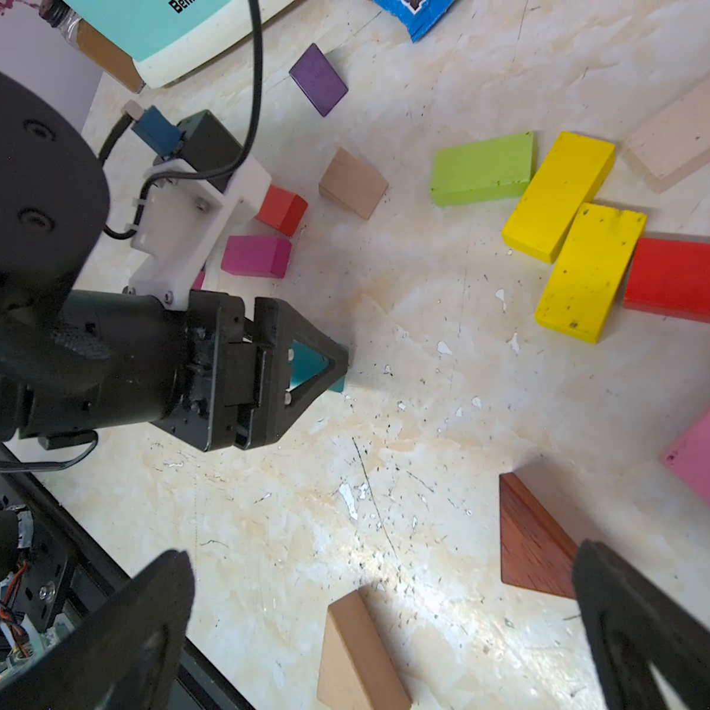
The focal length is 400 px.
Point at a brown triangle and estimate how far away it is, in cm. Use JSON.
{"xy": [530, 542], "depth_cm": 16.9}
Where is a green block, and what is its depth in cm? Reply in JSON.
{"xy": [481, 167], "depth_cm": 23.6}
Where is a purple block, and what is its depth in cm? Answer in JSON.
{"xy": [317, 77], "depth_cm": 32.4}
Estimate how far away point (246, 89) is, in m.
0.400
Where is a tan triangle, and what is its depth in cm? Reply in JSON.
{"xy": [355, 657], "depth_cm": 20.0}
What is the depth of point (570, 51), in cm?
24.0
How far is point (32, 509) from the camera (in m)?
0.408
